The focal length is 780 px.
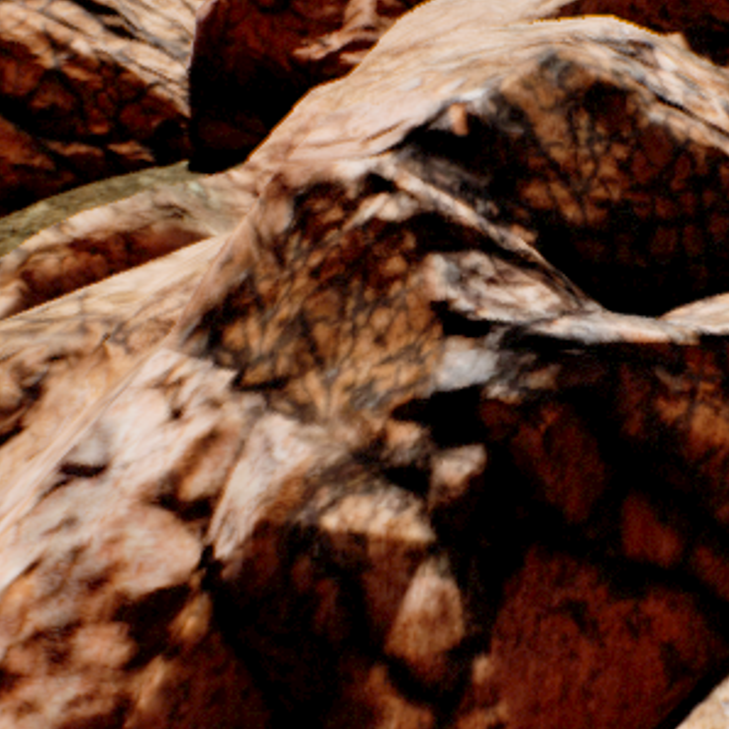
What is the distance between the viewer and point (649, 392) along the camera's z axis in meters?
7.84

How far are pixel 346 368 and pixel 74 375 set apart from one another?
8.04 metres

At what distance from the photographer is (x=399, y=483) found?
26.2 feet

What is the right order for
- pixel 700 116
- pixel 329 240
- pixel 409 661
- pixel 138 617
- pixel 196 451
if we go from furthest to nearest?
pixel 700 116, pixel 329 240, pixel 196 451, pixel 138 617, pixel 409 661

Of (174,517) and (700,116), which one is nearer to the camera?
(174,517)

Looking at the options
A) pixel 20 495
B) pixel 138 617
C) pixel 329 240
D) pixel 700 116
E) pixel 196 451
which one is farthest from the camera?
pixel 20 495

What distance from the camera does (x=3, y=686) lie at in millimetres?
7664

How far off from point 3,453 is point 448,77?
9985mm

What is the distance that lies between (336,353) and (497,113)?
3863 millimetres

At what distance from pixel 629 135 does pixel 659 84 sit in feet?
4.16

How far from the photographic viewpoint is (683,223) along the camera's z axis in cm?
989

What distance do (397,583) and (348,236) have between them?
13.2 feet

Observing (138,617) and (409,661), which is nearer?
(409,661)

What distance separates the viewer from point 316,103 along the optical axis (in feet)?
77.4

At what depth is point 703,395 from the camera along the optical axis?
319 inches

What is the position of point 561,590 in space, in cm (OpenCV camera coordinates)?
(201, 227, 773)

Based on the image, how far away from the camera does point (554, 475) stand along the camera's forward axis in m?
7.75

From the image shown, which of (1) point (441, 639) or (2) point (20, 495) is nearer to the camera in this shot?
(1) point (441, 639)

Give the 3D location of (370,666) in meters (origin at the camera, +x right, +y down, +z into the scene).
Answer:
(0.12, 2.84, 7.60)

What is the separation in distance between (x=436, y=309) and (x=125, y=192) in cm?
1983

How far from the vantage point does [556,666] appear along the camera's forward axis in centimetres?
758

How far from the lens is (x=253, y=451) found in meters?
8.65

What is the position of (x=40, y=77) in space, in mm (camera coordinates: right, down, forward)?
(-10299, -9476, 27524)
